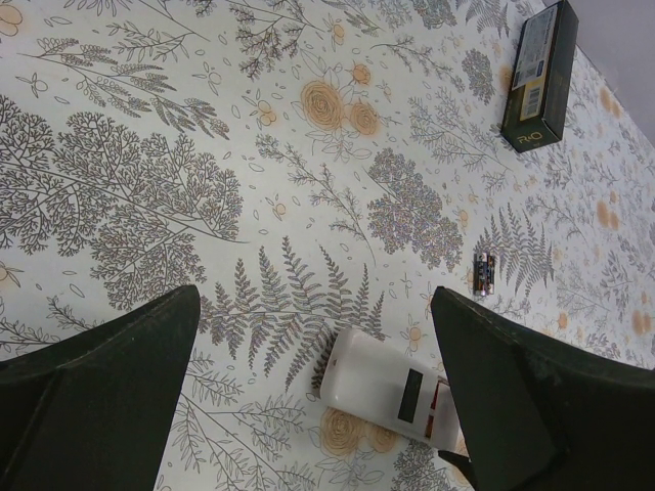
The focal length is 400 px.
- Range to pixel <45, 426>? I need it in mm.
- approx. 67 mm
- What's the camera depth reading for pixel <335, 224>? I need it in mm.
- approx. 300 mm
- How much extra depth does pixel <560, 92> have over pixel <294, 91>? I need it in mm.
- approx. 139 mm
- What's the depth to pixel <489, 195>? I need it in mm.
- approx. 418 mm
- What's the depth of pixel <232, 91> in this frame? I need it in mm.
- approx. 265 mm
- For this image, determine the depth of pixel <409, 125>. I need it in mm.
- approx. 360 mm
